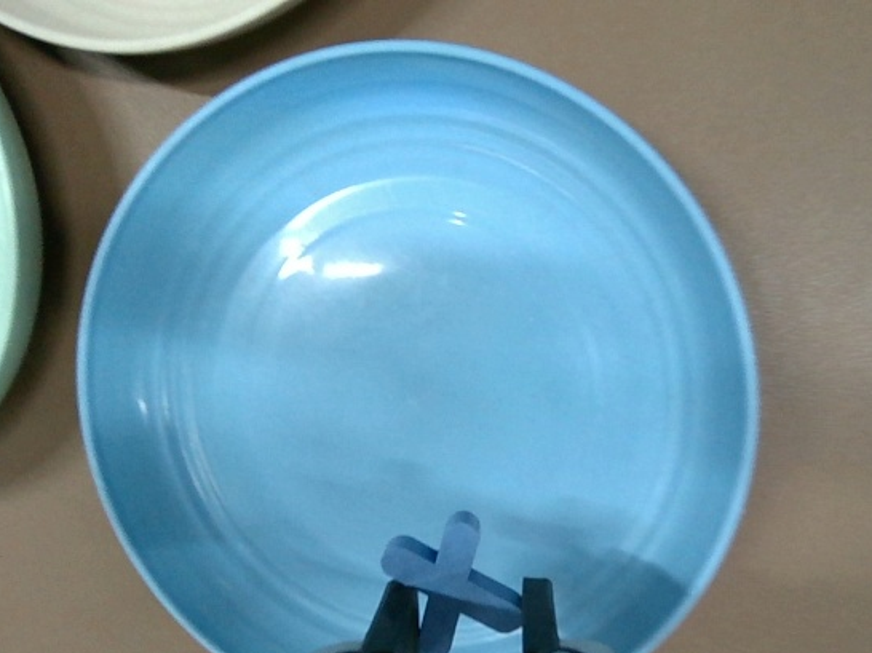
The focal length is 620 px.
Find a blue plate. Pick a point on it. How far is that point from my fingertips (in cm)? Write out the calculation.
Where the fingertips would meet: pixel (469, 610), depth ~ 16.4 cm
Blue plate: pixel (404, 291), depth ~ 19.2 cm
Ahead = object depth - fingertip depth = 19.2 - 16.4 = 2.8 cm
Right of the fingertips ~ -2.2 cm
Down from the fingertips ~ -8.9 cm
Distance = sqrt(ahead**2 + right**2 + down**2) = sqrt(2.8**2 + (-2.2)**2 + (-8.9)**2) = 9.6 cm
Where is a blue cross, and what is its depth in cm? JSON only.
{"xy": [444, 573], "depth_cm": 14.1}
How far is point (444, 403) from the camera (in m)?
0.194
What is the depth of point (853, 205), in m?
0.173
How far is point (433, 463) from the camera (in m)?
0.196
